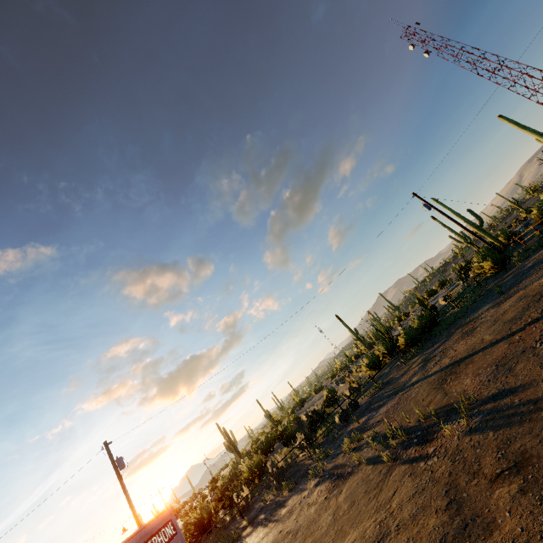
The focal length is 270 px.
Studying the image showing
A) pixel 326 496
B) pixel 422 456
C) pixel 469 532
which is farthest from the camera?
pixel 326 496

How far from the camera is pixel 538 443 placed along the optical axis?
13.3 feet

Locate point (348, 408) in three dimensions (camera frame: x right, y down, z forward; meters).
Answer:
(4.68, 8.36, 16.56)

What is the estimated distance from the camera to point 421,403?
9.23 m

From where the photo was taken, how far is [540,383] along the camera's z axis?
5180 millimetres

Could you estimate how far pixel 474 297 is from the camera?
56.0 feet

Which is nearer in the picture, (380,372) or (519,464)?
(519,464)

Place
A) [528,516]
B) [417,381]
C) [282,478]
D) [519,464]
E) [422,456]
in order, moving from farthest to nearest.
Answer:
[282,478], [417,381], [422,456], [519,464], [528,516]

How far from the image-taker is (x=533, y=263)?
14.2 meters

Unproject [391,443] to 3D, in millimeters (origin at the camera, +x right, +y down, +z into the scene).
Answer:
(3396, 4860, 7680)

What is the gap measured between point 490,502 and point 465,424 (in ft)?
7.35

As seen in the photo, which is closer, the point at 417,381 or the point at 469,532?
the point at 469,532

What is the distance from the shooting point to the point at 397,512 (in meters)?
5.20

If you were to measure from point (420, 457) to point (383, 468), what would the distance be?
1367 mm

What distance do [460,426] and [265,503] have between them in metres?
11.8

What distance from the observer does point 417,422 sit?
808 centimetres

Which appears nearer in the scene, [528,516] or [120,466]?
[528,516]

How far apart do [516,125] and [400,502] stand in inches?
1303

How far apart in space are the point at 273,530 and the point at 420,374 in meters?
8.51

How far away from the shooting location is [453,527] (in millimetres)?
3898

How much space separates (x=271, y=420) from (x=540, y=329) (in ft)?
243

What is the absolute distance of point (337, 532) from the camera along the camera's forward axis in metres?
6.31

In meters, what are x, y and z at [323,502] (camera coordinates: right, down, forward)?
(1.59, 7.05, 8.28)
